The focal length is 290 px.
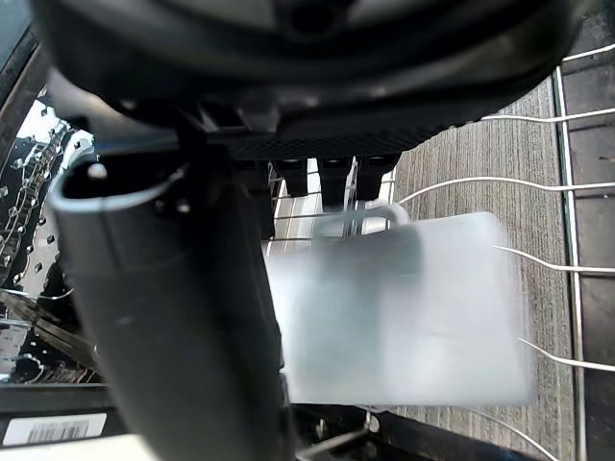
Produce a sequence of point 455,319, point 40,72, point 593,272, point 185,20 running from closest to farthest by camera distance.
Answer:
point 185,20 → point 455,319 → point 593,272 → point 40,72

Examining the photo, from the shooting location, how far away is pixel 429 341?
0.11 m

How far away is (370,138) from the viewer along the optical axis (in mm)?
75

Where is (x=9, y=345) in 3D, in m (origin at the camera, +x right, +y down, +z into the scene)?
(-0.193, 0.069, 0.181)

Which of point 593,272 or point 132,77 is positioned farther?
point 593,272

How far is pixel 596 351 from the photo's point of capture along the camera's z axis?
0.14m

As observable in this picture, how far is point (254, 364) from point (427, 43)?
0.236 ft

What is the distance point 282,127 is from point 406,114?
26mm

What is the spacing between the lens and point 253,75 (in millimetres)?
53

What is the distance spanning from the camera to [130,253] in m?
0.05

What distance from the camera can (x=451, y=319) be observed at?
10.9 centimetres

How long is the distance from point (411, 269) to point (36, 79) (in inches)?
10.86

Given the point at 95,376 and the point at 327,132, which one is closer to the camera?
the point at 327,132

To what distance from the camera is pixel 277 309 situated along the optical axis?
0.416ft

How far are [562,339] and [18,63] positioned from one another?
36.7 centimetres

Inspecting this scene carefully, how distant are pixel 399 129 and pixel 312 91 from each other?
2.3cm

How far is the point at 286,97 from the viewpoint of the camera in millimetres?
56

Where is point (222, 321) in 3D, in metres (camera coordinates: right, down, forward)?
(-0.018, 0.017, 0.059)

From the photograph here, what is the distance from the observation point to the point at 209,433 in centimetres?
6.2

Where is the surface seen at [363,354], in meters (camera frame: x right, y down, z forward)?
(0.021, 0.047, 0.116)

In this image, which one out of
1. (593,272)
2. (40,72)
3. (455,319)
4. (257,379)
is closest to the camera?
(257,379)

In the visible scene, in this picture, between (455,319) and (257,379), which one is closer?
(257,379)
